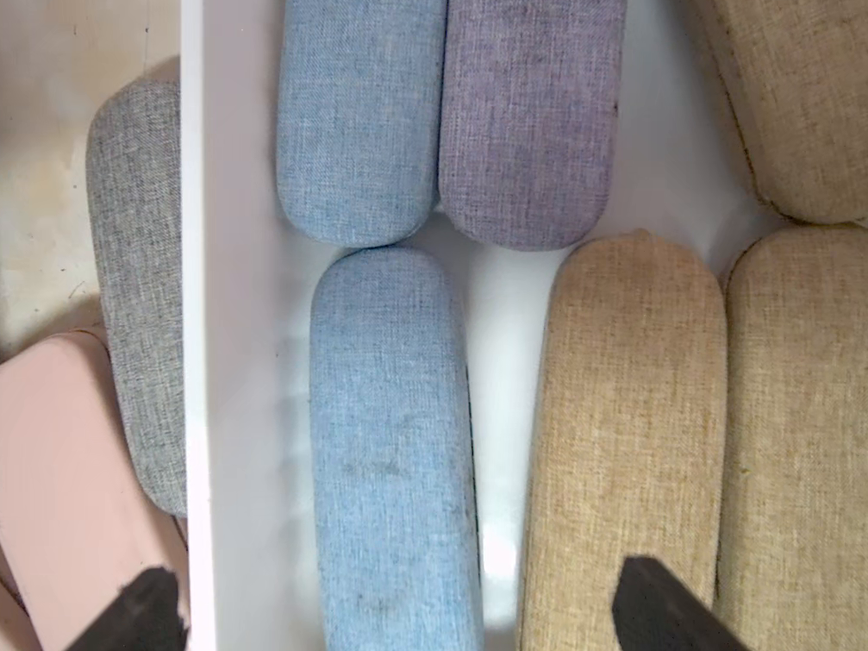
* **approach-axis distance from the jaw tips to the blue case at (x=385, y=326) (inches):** 4.7
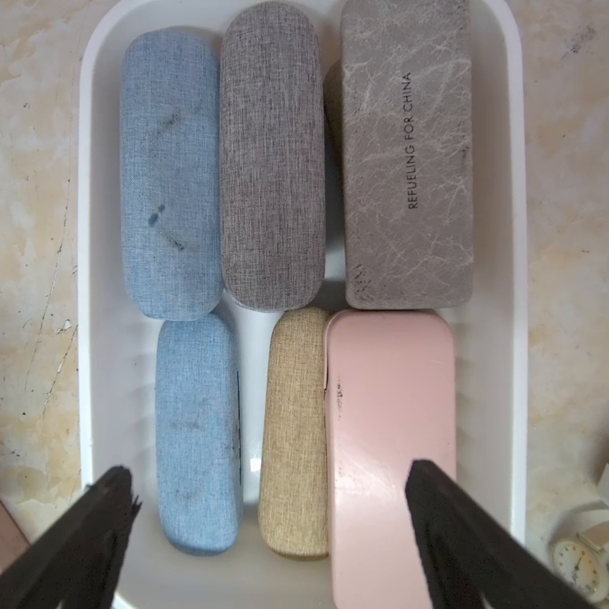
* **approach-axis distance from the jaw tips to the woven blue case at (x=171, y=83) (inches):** 7.0
